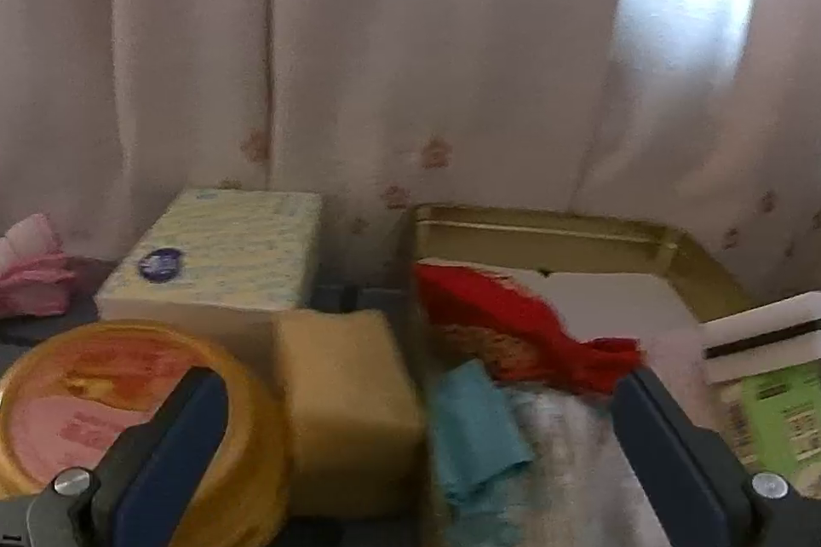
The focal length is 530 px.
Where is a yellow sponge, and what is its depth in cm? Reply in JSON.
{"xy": [358, 423], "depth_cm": 14.9}
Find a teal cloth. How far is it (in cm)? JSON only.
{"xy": [480, 451], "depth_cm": 16.5}
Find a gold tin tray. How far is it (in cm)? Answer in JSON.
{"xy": [508, 238], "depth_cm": 34.3}
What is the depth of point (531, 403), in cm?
18.5
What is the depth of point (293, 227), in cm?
27.2
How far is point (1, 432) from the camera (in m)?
0.11
